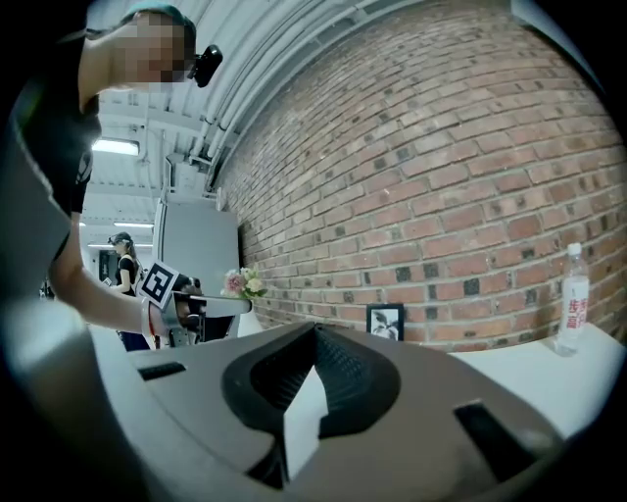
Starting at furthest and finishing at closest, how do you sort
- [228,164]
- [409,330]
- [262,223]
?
[228,164]
[262,223]
[409,330]

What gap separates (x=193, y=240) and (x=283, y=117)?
1.02 meters

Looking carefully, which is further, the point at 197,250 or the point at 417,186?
the point at 197,250

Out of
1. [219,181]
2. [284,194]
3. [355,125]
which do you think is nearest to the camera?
[355,125]

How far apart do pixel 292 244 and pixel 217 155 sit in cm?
175.3

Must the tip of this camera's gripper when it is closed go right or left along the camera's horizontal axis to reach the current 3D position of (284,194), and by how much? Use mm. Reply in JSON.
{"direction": "left", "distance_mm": 141}

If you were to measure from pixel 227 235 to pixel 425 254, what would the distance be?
1.11 m

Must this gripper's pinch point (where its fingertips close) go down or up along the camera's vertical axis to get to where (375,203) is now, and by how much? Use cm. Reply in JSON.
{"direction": "up", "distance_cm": 18.5}

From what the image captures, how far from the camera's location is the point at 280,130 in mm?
825

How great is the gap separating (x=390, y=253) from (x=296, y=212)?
0.45 metres

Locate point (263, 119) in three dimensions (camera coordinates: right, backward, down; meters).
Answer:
(-0.443, -1.050, -1.134)

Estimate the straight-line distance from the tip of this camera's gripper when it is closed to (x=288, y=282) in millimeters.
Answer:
631

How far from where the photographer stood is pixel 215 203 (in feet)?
4.79

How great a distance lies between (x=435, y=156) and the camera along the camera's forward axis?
0.31m

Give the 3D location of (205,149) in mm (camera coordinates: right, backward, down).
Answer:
(-1375, -1445, -1228)

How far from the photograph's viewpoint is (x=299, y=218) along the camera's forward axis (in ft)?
2.21

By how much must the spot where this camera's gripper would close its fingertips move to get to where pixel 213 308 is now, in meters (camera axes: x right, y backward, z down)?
(-0.152, -0.092, 0.048)

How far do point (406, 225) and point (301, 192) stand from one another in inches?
18.61

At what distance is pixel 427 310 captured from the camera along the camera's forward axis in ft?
1.06

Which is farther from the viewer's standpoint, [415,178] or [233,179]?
[233,179]

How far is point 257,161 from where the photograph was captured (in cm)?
102.2

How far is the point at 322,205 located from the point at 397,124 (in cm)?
40.6

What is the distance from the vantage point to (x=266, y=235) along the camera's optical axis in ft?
2.82

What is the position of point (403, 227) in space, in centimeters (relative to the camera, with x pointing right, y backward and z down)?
(26.1, -38.3, -4.9)

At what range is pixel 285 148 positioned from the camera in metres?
0.77

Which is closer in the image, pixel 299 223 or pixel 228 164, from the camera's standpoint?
pixel 299 223

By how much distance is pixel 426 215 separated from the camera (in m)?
0.34
